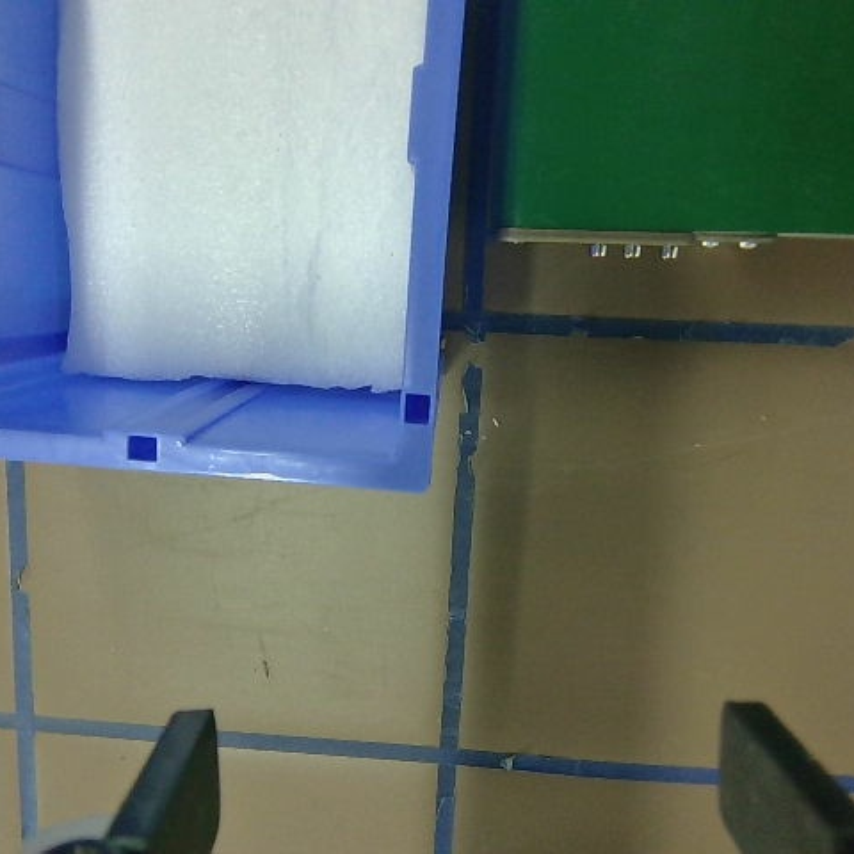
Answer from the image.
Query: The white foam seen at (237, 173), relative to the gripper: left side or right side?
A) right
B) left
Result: B
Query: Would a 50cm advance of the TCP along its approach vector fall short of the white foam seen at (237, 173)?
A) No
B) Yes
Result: A
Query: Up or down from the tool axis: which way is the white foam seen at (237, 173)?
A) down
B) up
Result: B
